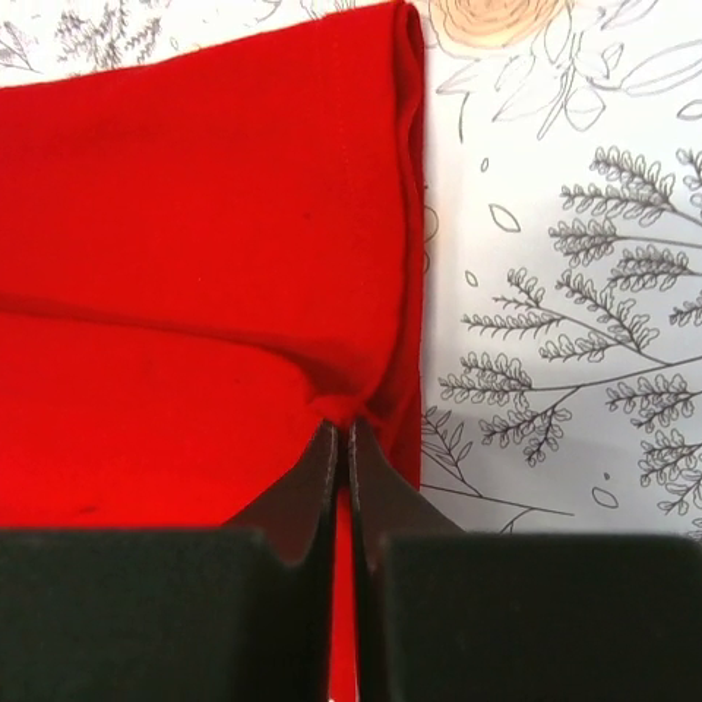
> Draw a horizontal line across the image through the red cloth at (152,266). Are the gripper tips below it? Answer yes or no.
Yes
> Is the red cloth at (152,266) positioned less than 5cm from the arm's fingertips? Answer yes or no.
No
